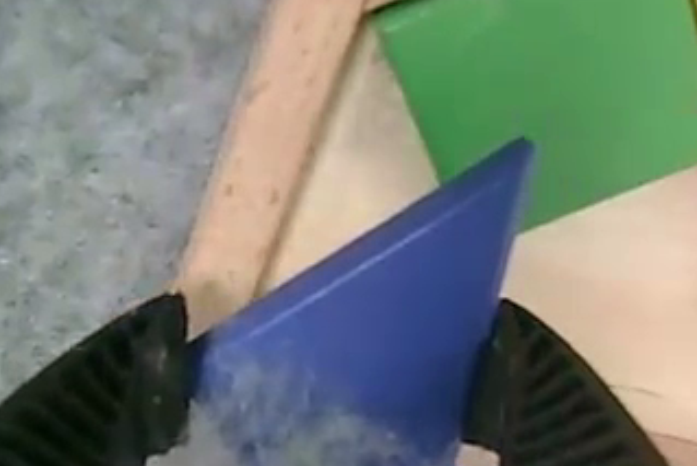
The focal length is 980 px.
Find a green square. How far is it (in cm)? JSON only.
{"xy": [564, 68], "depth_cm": 12.3}
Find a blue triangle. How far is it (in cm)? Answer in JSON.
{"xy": [379, 359], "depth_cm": 12.4}
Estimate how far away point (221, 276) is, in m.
0.134
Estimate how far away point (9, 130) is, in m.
0.131
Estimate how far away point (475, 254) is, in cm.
12.0
